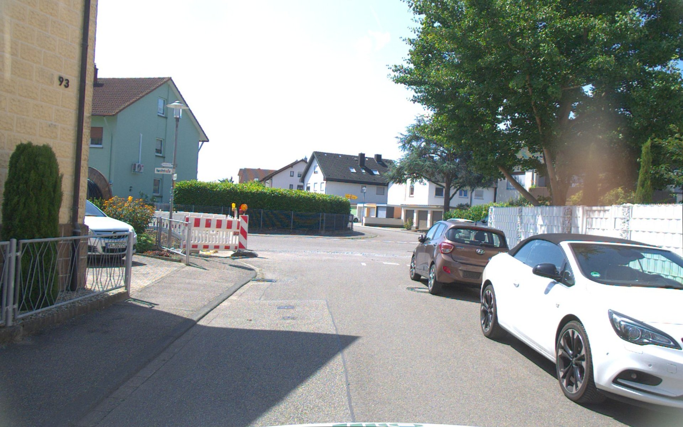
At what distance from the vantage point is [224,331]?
7265 millimetres

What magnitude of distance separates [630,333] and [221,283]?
8271 mm

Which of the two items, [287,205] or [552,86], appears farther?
[287,205]

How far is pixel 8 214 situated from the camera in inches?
280

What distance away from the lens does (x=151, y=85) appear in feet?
131

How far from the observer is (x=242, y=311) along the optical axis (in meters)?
8.77

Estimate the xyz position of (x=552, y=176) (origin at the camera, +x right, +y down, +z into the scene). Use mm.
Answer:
(5686, -876, 15855)

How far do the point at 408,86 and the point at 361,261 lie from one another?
5.40 metres

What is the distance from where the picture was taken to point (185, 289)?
10.2 m

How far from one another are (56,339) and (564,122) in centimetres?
1454

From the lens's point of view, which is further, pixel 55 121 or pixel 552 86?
pixel 552 86

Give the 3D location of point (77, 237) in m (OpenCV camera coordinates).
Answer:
(-4.04, 0.38, 8.60)

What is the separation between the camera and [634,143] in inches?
523

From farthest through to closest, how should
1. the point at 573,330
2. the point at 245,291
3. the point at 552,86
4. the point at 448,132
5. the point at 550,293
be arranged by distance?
the point at 448,132, the point at 552,86, the point at 245,291, the point at 550,293, the point at 573,330

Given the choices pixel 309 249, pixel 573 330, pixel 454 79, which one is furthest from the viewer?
pixel 309 249

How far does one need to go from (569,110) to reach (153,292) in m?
12.2

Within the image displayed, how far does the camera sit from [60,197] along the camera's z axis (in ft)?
27.7

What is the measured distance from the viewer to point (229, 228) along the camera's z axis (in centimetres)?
1804

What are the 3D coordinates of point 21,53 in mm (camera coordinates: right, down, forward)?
(-4369, -1996, 7714)

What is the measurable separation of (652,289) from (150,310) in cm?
620

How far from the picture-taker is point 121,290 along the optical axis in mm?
9254

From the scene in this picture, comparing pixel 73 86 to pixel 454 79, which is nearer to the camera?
pixel 73 86

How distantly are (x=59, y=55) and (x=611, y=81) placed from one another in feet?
42.2
